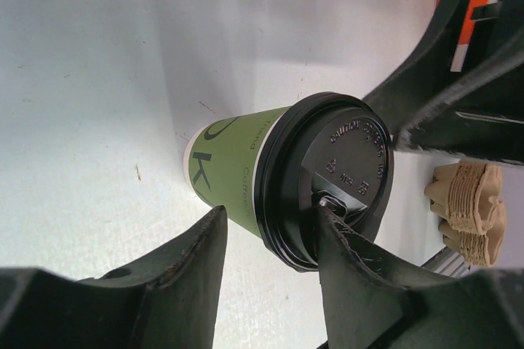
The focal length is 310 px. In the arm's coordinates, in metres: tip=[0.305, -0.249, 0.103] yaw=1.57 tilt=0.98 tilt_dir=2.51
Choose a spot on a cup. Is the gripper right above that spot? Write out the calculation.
Cup: pixel (276, 161)
Where the gripper would land: (269, 212)
Error right in the picture: about -0.008 m, ignoring height (the point only appears right of the landing spot because of the viewpoint)
Error up in the picture: about 0.026 m
Picture right, in the arm's axes = (cos(yaw), sin(yaw)) = (cos(1.57), sin(1.57)) = (0.001, 1.000)
Picture up, in the arm's axes = (-sin(yaw), cos(yaw)) = (-1.000, 0.001)
Move = error right * picture right + error up * picture up = -0.008 * (0.001, 1.000) + 0.026 * (-1.000, 0.001) = (-0.026, -0.008) m
Target = tip + move = (0.305, -0.249) + (-0.026, -0.008) = (0.279, -0.257) m
Distance to move = sqrt((-0.026)^2 + (-0.008)^2) = 0.027 m
Lined up (within 0.02 m)? 0.027 >= 0.02, so no
